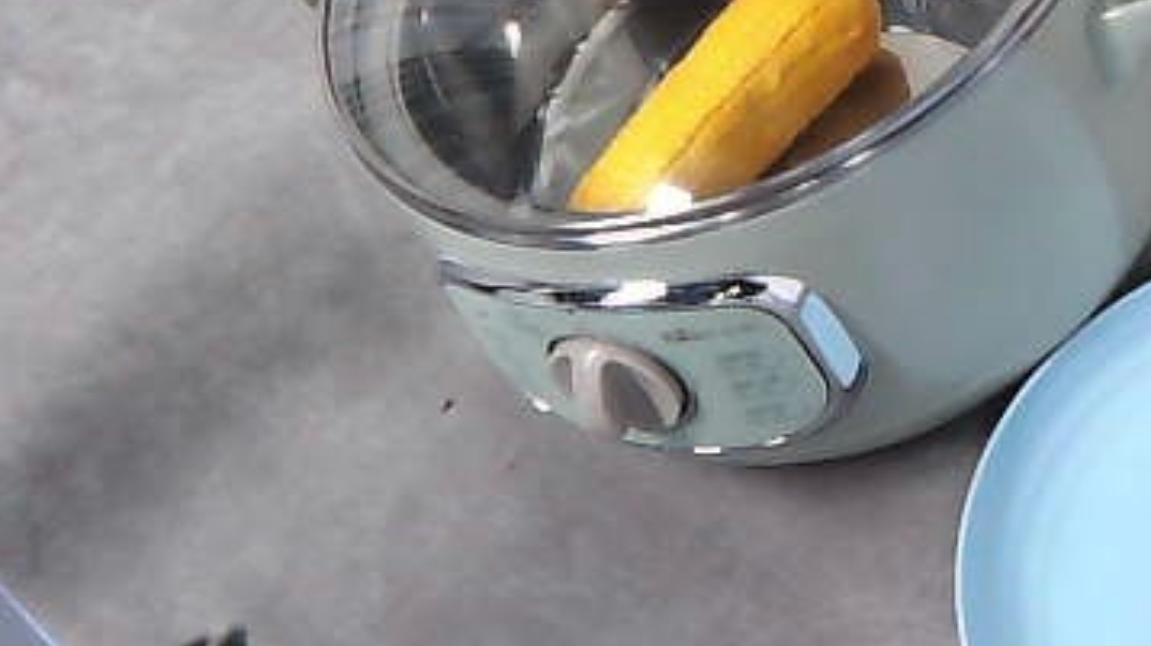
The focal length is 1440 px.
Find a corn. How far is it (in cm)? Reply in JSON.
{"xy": [798, 30], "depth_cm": 44.0}
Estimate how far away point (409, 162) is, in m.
0.412
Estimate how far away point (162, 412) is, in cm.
57.3
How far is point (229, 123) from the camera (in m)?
0.656
